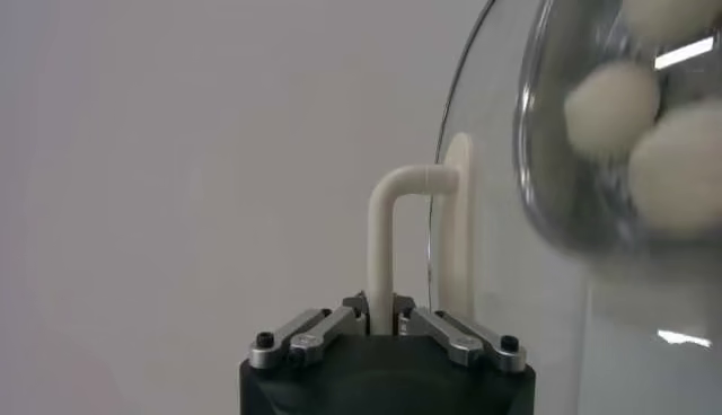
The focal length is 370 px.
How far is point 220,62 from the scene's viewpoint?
1.817ft

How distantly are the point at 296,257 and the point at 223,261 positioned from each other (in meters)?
0.102

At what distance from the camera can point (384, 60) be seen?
1.838 ft

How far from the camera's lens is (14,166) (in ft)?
1.742

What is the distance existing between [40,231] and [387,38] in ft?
1.895

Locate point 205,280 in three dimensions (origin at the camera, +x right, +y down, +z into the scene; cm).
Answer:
(-22.1, 10.0, 52.0)

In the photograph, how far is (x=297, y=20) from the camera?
0.563 meters

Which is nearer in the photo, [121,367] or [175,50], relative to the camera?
[121,367]

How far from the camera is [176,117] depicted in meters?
0.544

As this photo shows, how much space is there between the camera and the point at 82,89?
0.545 meters

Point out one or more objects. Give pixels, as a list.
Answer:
- steamer (609, 124)

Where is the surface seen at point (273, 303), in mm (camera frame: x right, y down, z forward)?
(-125, 133, 519)

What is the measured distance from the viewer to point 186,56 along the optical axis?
1.816 ft

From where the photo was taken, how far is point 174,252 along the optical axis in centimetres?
52.3

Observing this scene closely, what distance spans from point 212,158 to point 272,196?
0.343ft

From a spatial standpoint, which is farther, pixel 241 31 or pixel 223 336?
pixel 241 31

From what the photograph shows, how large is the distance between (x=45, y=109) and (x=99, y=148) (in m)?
0.101
